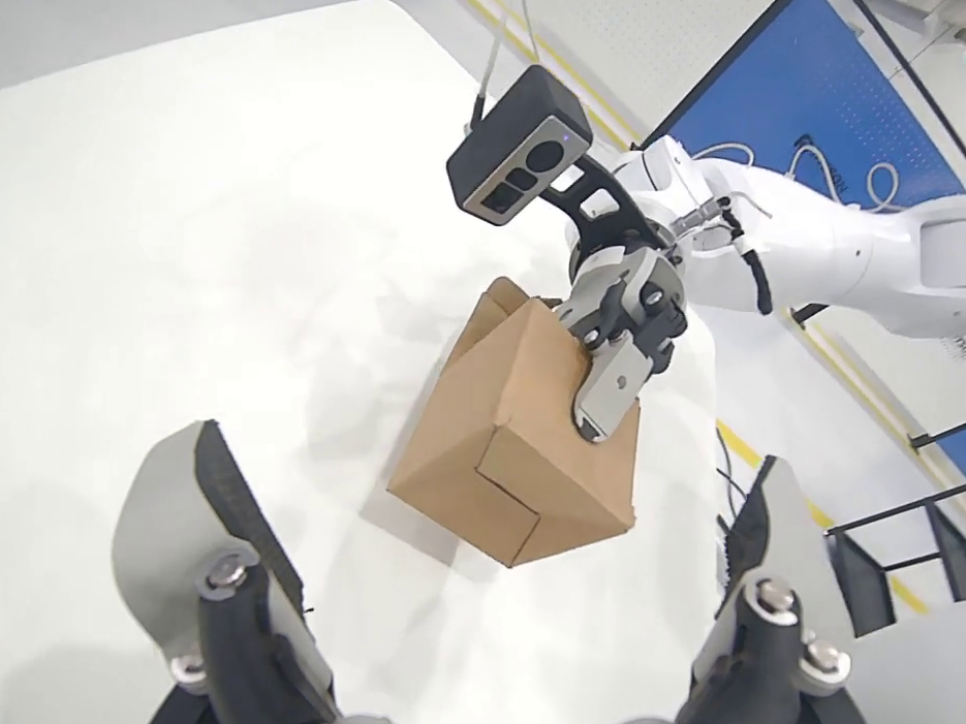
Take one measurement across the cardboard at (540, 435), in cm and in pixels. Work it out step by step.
Physical size ≈ 10.2 cm
Endpoints: (472, 544), (588, 360)
Size in the image = √((588 - 472)² + (544 - 360)²) = 218 px
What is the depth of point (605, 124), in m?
2.711
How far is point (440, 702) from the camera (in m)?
0.242
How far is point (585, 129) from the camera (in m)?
0.214
